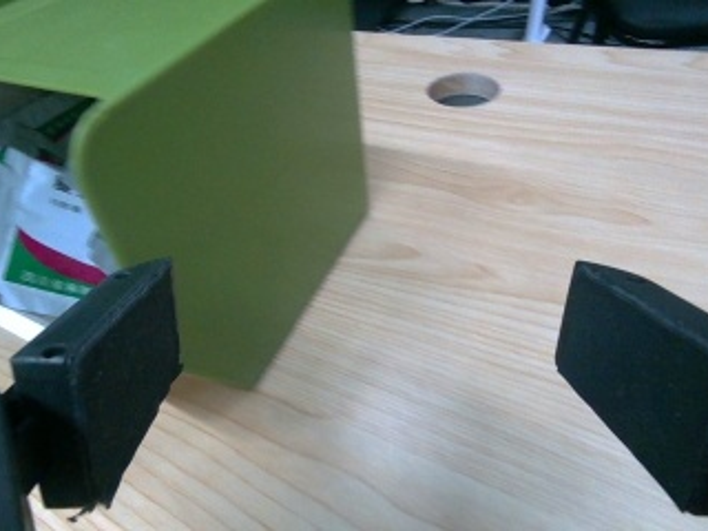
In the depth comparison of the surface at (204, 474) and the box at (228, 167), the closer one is the box at (228, 167).
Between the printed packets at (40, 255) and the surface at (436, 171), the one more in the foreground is the printed packets at (40, 255).
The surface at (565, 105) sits 32.0 cm from the camera.
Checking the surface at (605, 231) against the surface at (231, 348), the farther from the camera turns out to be the surface at (605, 231).
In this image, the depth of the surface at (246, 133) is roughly 14.8 cm.
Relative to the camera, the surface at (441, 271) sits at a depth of 23.1 cm.
